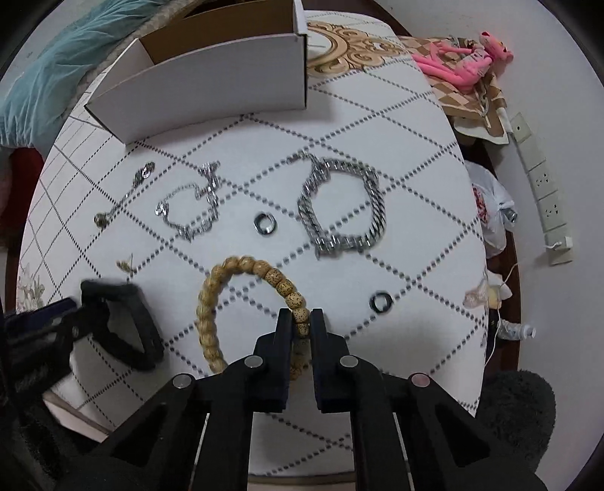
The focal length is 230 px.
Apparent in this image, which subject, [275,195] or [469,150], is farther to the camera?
[469,150]

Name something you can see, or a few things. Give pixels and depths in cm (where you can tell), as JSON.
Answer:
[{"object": "thin silver bracelet", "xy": [193, 212]}, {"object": "thick silver chain bracelet", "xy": [340, 204]}, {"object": "open white box", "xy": [211, 76], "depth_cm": 11.4}, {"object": "blue quilt", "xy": [45, 68]}, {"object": "pink toy", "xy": [461, 57]}, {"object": "wooden bead bracelet", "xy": [211, 295]}]

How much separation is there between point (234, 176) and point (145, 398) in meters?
0.18

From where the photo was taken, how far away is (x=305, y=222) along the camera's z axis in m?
0.14

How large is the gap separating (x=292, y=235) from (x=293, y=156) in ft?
0.19

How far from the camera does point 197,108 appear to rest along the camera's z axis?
0.14 meters

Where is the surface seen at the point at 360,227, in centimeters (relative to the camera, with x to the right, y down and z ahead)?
(3.7, -1.8, 13.9)

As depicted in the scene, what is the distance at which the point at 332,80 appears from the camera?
167mm

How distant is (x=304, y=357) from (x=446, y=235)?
122 millimetres

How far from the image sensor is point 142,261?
0.453 ft

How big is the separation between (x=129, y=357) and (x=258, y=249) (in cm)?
12.2

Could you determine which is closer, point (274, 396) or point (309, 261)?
point (274, 396)

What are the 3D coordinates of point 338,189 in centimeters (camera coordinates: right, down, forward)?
(2.5, -4.3, 14.4)

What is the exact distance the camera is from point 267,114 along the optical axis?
15.8cm

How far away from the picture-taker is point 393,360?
122mm

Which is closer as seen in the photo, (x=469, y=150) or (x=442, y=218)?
(x=442, y=218)

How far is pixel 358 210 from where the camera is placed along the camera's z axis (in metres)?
0.14

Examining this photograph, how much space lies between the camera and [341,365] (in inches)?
3.00
